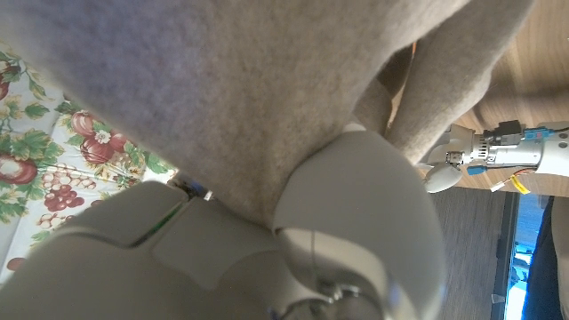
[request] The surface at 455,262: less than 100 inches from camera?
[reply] yep
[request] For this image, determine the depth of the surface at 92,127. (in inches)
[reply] around 20.0 inches
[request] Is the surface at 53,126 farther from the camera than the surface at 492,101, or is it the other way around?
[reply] the surface at 53,126
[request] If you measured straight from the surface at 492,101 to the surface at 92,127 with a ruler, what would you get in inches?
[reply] around 35.4 inches
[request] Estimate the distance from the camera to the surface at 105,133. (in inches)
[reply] around 20.7 inches
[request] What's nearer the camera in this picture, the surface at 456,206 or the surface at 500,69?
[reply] the surface at 500,69
